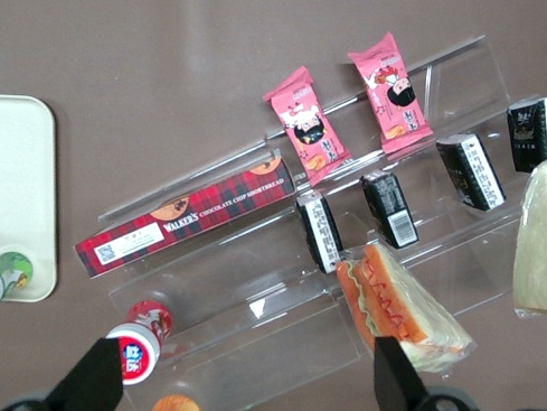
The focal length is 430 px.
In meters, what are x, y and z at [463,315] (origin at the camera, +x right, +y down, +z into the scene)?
(0.257, 0.148, 0.581)

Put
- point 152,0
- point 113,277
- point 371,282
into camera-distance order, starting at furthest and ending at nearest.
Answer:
point 113,277
point 152,0
point 371,282

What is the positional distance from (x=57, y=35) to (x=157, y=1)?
0.132 meters

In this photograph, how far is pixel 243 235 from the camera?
55.5 cm

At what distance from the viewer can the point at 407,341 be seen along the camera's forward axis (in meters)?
0.311

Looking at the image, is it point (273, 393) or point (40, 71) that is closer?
point (40, 71)

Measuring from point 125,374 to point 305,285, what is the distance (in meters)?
0.245

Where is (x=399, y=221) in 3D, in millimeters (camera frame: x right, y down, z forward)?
(122, 15, 416)

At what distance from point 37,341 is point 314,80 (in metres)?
0.506

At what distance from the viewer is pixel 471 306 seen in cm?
57.6

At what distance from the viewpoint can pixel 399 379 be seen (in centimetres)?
11.0

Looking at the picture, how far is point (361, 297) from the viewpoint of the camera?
36.8 cm

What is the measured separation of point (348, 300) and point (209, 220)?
0.163 metres

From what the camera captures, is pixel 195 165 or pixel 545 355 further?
pixel 545 355

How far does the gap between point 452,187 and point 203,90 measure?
1.123 ft

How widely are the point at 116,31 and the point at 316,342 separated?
473 millimetres

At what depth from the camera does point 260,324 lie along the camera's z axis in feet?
1.869

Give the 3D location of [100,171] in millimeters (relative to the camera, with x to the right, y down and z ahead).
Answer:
(-223, -43, 555)

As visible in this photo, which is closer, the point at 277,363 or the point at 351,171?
the point at 351,171

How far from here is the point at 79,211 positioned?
0.562 meters

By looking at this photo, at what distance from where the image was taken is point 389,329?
327 mm

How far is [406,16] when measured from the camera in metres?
0.526

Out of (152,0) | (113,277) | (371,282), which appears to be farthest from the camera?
(113,277)
